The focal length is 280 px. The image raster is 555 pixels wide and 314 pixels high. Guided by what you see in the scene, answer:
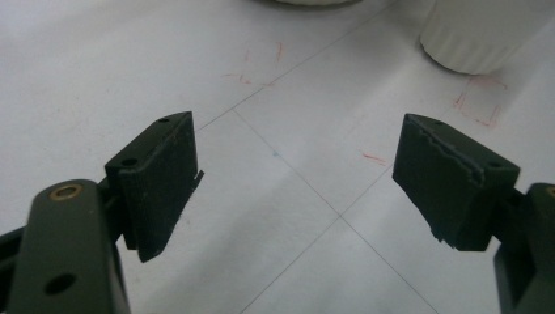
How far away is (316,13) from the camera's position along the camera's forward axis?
0.743 feet

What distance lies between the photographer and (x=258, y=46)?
0.681ft

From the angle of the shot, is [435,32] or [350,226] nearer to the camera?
[350,226]

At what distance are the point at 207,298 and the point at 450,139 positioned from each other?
0.379 feet

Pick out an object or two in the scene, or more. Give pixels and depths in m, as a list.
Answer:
- cup [481,35]: 0.169 m
- bare table [288,170]: 0.160 m

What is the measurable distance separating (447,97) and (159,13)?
223mm

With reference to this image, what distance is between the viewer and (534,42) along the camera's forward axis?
216 millimetres

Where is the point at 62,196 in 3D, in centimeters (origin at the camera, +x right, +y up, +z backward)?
(-5.3, -1.0, -7.0)

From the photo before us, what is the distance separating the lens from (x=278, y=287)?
0.426 feet

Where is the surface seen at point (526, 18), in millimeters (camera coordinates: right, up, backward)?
(137, 75, -154)

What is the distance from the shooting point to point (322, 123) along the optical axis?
17.7 centimetres

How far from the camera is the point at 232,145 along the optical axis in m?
0.166

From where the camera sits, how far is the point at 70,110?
6.81 inches

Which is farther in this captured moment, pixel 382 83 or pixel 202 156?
pixel 382 83

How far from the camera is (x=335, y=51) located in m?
0.208

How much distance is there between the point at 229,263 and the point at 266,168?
54 mm

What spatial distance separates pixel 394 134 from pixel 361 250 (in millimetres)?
77

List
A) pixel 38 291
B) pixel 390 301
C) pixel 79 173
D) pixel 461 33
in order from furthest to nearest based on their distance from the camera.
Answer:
pixel 461 33 > pixel 79 173 > pixel 390 301 > pixel 38 291
